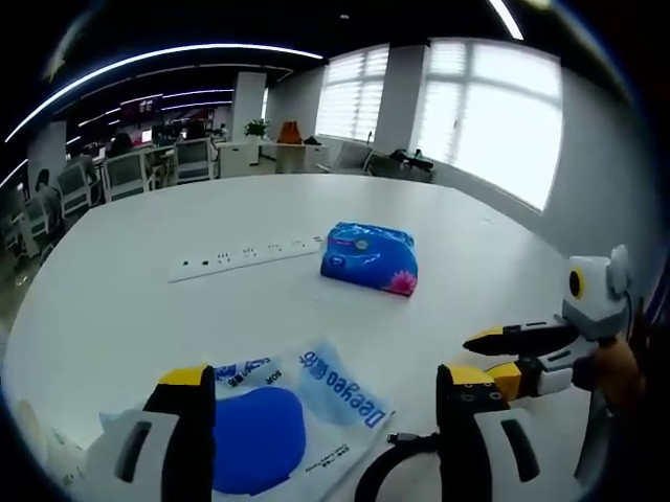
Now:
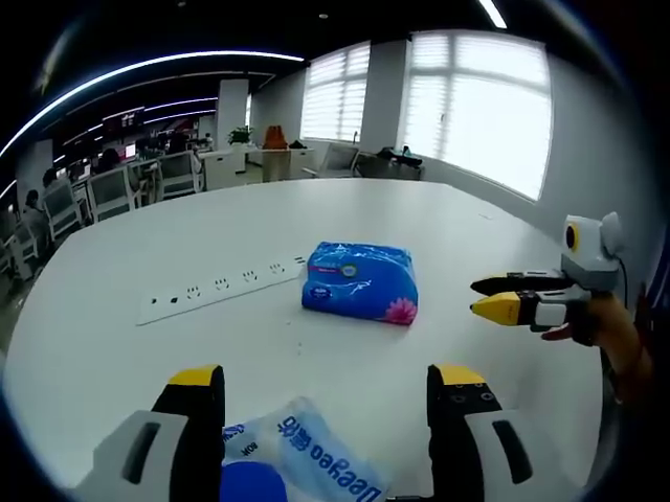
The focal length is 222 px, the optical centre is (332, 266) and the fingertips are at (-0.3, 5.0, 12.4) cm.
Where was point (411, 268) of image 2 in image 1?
[413, 248]
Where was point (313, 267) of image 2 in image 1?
[332, 239]
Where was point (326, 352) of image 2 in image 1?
[340, 308]
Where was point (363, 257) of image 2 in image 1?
[374, 235]
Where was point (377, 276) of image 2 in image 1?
[385, 251]
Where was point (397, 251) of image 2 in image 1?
[402, 234]
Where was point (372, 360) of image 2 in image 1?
[378, 317]
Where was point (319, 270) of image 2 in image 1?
[337, 243]
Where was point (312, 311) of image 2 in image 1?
[329, 277]
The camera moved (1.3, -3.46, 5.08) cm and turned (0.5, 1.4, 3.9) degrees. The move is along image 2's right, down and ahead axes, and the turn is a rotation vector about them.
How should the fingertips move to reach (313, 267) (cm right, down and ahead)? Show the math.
Match in image 1: (332, 239)
Lens distortion: small
Without the rotation = (332, 239) rotated by (-0.5, -1.4, -3.9) degrees = (325, 241)
Shift in y = 241 - 267 = -26 px
Pixels from centre = 241 - 266 = -25 px
Depth = (focal length * move down - pixels from centre * move ahead) / shift = (222 * (-3.46) - (-25) * 5.08) / (-26) = (-768.12 - (-127)) / (-26) = -641.12 / (-26) = 24.7 cm
Right of the camera = (x - centre x) * depth / focal length = (313 - 332) * 24.7 / 222 = -2.1 cm
Down from the camera = (y - centre y) * depth / focal length = (267 - 266) * 24.7 / 222 = 0.1 cm
From the fingertips = (right, down, depth) - fingertips = (-2.1, 0.1, 24.7) - (-0.3, 5.0, 12.4) = (-1.8, -4.9, 12.3) cm
Between the fingers? no
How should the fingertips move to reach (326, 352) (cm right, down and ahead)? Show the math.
Match in image 1: (340, 308)
Lens distortion: too large to triangulate
Estimated depth ≈ 21.4 cm
Right of the camera ≈ -0.6 cm
Down from the camera ≈ 8.8 cm
From the fingertips = (right, down, depth) - fingertips = (-0.6, 8.8, 21.4) - (-0.3, 5.0, 12.4) = (-0.3, 3.8, 9.0) cm
Between the fingers? no
